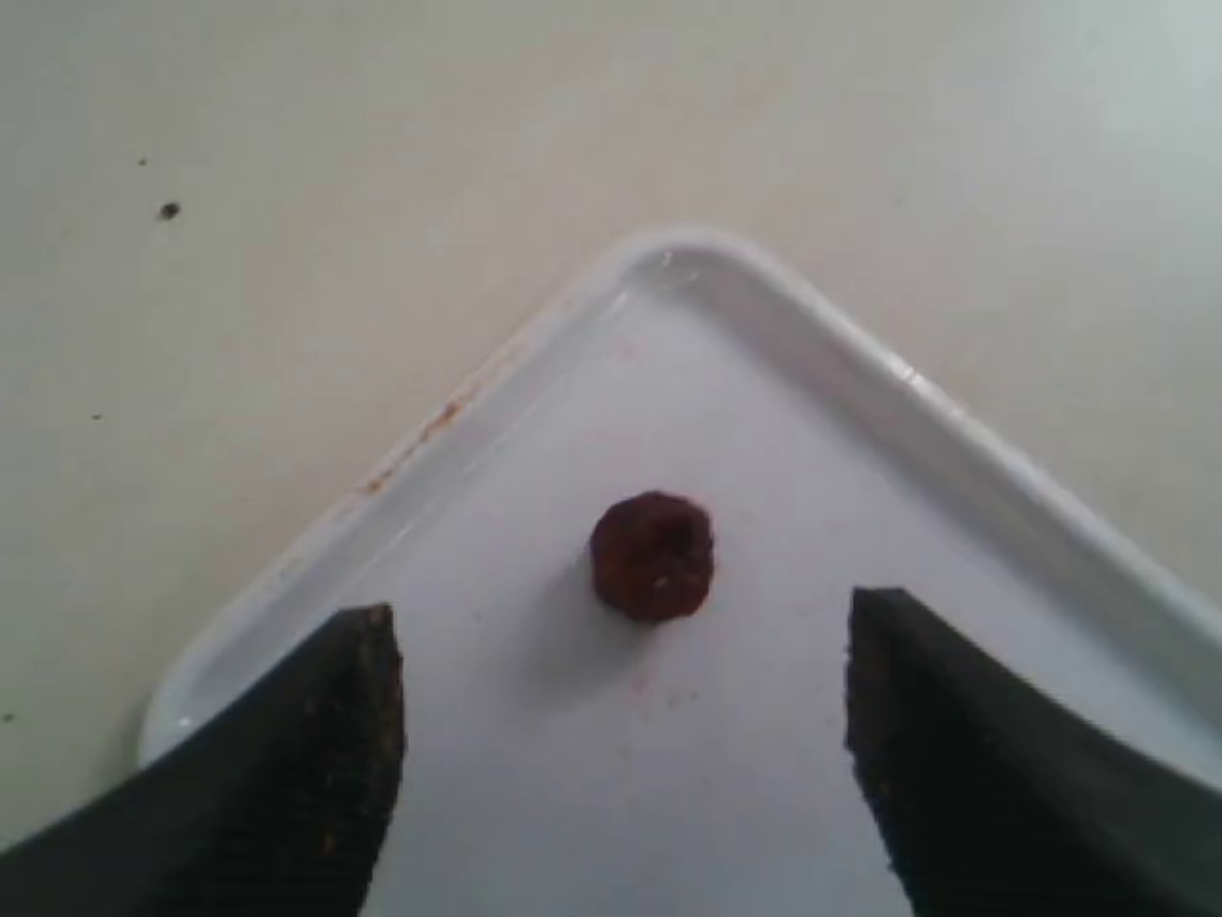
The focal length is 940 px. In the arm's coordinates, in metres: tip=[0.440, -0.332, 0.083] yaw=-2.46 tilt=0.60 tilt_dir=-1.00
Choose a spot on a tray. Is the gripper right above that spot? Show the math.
Tray: pixel (604, 765)
Spot straight below the gripper: (580, 657)
Gap right in the image: about 0.005 m
Gap up in the image: about -0.023 m
Image right, in the arm's axes = (cos(yaw), sin(yaw)) = (cos(-2.46), sin(-2.46)) = (-0.777, -0.630)
Image up, in the arm's axes = (-sin(yaw), cos(yaw)) = (0.630, -0.777)
Move = gap right * image right + gap up * image up = 0.005 * (-0.777, -0.630) + (-0.023) * (0.630, -0.777) = (-0.018, 0.015) m
New position = tip + move = (0.440, -0.332) + (-0.018, 0.015) = (0.422, -0.317) m
Length of the move = sqrt((-0.018)^2 + 0.015^2) = 0.023 m
Lined up (within 0.02 m)? 0.023 >= 0.02, so no
